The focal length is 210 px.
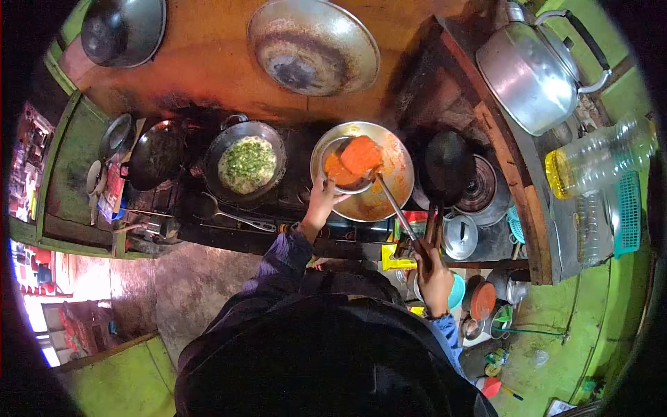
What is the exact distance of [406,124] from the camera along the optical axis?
0.717m

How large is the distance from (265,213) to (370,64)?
1.885 ft

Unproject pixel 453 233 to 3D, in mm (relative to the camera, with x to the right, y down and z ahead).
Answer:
(497, 129, 819)

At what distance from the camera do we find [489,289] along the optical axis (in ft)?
4.191

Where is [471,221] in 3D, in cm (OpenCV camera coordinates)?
(59.4, 8.0, 81.8)

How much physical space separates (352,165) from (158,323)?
2.045 meters

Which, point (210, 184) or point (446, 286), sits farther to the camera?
point (210, 184)

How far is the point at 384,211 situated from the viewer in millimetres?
705

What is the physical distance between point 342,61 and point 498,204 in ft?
2.777

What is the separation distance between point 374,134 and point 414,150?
15.9 cm

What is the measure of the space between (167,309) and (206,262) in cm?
60.6

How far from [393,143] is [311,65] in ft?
1.439

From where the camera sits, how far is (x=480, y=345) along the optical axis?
131.9cm

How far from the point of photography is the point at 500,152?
315mm

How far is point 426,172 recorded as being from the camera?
29.56 inches

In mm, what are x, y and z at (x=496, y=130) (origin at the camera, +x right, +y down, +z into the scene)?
(297, -137, 304)

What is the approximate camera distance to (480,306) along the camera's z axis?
49.86 inches

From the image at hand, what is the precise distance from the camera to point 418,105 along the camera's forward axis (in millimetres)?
674

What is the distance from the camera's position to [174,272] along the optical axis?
1.228 metres
